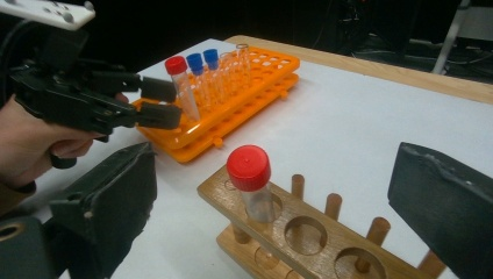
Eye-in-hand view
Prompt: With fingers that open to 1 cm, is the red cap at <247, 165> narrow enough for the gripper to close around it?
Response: No

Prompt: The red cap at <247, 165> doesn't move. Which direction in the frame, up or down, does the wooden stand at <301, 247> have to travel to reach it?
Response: Up

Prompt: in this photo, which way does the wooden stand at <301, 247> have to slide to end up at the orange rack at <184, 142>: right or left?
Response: Left

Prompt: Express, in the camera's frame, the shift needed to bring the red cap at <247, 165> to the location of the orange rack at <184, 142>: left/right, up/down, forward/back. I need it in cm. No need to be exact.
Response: 7 cm to the left, 1 cm up, 16 cm forward

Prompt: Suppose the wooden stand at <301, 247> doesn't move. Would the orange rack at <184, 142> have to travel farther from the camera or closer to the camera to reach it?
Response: Closer

